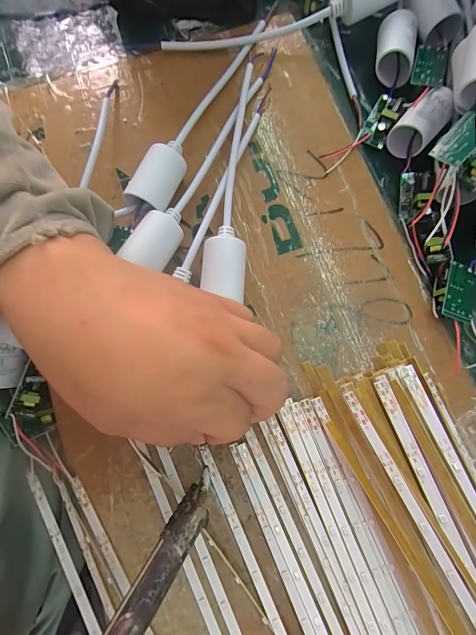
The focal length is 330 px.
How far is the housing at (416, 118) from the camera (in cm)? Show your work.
Edges: (450, 90), (391, 155)
Actual size ≈ 6.3 cm
Size in the image = √((450 - 391)² + (155 - 90)²) = 88 px
Distance = focal length × actual size / size in the image = 330 × 6.3 / 88 = 23.6 cm
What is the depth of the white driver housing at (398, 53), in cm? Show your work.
Edges: (399, 8), (393, 88)
Actual size ≈ 6.0 cm
Size in the image = √((399 - 393)² + (88 - 8)²) = 80 px
Distance = focal length × actual size / size in the image = 330 × 6.0 / 80 = 24.8 cm
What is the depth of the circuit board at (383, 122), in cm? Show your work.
Edges: (400, 97), (372, 147)
Actual size ≈ 4.2 cm
Size in the image = √((400 - 372)² + (147 - 97)²) = 57 px
Distance = focal length × actual size / size in the image = 330 × 4.2 / 57 = 24.3 cm
